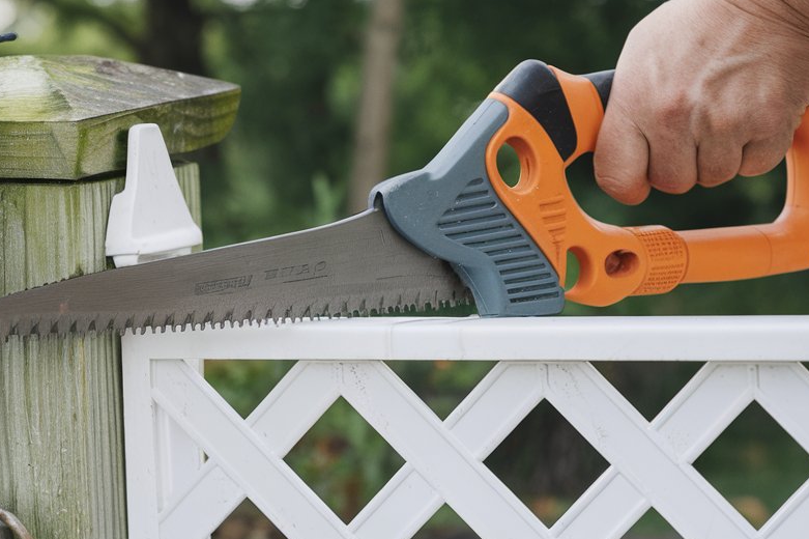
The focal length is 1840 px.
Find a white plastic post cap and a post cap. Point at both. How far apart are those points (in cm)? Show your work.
White plastic post cap: at (149, 205), depth: about 91.6 cm
Post cap: at (7, 121), depth: about 88.0 cm
Gap across the image: about 7.5 cm
Depth gap = 91.6 - 88.0 = 3.6 cm
Distance = sqrt(gap across the image^2 + depth gap^2) = sqrt(7.5^2 + 3.6^2) = 8.3 cm
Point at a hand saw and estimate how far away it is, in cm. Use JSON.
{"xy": [477, 231], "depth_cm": 90.8}
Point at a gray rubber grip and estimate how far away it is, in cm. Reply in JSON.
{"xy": [472, 223], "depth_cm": 90.6}
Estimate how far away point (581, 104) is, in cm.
94.2
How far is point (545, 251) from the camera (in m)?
0.926
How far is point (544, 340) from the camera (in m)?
0.849
